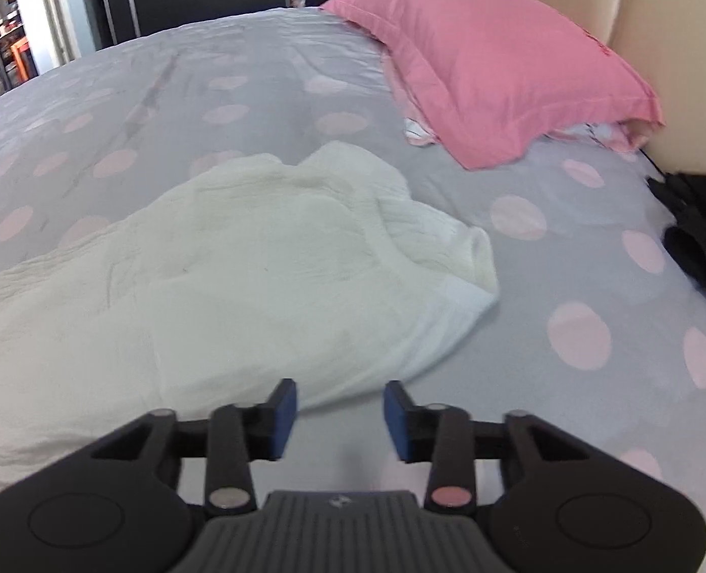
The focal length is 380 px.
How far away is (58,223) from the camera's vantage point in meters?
0.376

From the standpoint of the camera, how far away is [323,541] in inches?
1.80

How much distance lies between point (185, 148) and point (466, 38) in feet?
1.516

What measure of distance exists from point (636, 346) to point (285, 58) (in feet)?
2.609

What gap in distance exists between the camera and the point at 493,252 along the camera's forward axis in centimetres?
36.5

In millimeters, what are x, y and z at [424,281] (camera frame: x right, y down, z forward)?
(63, -5, 328)

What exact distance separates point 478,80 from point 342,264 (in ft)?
1.188

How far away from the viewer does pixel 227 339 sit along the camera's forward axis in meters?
0.292

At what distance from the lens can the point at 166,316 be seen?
0.990 feet

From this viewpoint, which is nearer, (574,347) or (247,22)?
(574,347)

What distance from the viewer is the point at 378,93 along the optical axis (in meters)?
0.588

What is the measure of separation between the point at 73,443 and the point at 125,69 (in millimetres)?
935

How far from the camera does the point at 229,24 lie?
94.9cm

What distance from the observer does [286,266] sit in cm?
34.0

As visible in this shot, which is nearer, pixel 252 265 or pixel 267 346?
pixel 267 346

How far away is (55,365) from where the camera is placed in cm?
26.2

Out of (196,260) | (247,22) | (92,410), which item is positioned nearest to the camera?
(92,410)

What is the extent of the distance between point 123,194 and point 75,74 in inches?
34.11

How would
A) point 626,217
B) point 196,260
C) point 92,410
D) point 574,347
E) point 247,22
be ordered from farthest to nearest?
point 247,22
point 626,217
point 196,260
point 574,347
point 92,410

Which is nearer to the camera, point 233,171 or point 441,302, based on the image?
point 441,302

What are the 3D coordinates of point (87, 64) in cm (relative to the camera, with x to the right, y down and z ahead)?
(-86.4, -74.5, 85.2)

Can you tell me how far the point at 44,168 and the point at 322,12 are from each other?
971 mm

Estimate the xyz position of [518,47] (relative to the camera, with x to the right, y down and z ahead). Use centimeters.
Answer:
(26.1, -37.7, 46.7)
